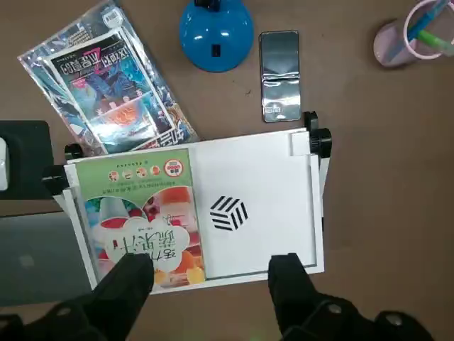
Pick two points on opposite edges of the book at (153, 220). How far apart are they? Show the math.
True size ≈ 18.9 cm
Endpoints: (86, 230), (196, 214)
Size in the image = sqrt((196 - 86)^2 + (230 - 214)^2) = 111 px
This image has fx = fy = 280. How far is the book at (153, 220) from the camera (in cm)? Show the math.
Distance = focal length * true size / size in the image = 280 * 18.9 / 111 = 47.7 cm
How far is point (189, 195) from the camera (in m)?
0.449
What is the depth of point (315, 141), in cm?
43.2
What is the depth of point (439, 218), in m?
0.608
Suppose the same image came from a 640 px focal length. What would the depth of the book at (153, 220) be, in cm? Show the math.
Distance = focal length * true size / size in the image = 640 * 18.9 / 111 = 109.0 cm
